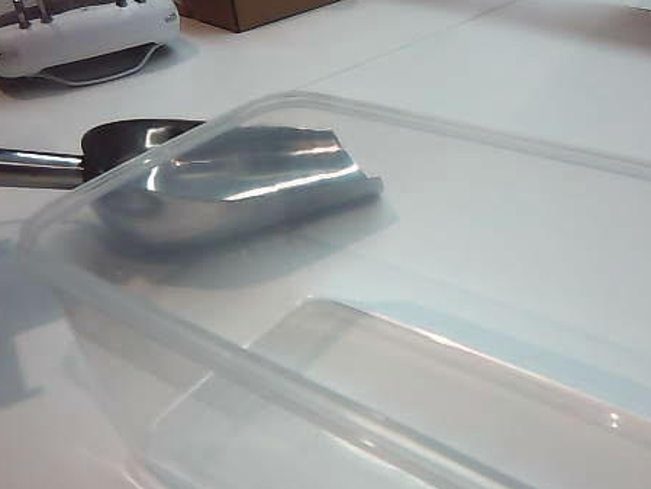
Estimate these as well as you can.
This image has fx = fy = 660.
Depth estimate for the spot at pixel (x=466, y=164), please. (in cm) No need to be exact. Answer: 44 centimeters
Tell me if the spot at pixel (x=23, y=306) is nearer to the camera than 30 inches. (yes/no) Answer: Yes
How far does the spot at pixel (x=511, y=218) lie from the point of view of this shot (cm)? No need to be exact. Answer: 38 centimeters
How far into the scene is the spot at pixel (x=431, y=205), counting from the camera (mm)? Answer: 402 millimeters
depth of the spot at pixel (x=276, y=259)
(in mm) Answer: 370 millimeters
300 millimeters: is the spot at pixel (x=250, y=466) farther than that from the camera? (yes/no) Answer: No
